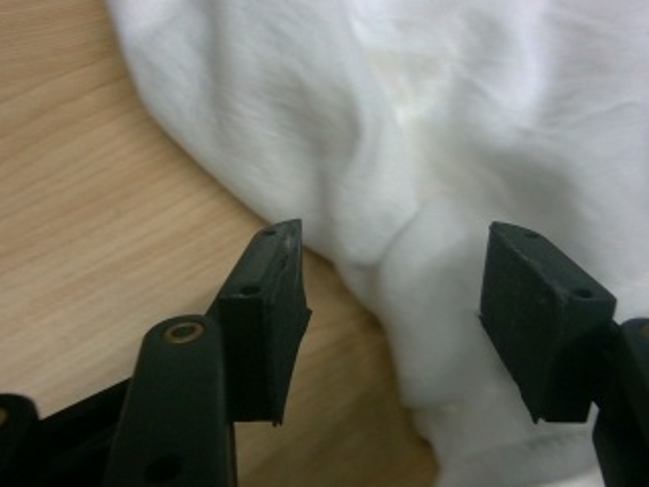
From the viewpoint of this photo, the spot at pixel (510, 104) is 15 cm away.
In camera coordinates, the spot at pixel (402, 70) has a depth of 16 cm.
The estimated depth of the spot at pixel (80, 244) from the camera is 14 cm.
The spot at pixel (414, 72) appears at a camera distance of 16 cm.
A string stretched from the spot at pixel (402, 70) to the spot at pixel (80, 244) would measure 12 cm.
From the lens, the spot at pixel (17, 374) is about 12 cm away.
The image puts the spot at pixel (226, 169) at a depth of 14 cm.
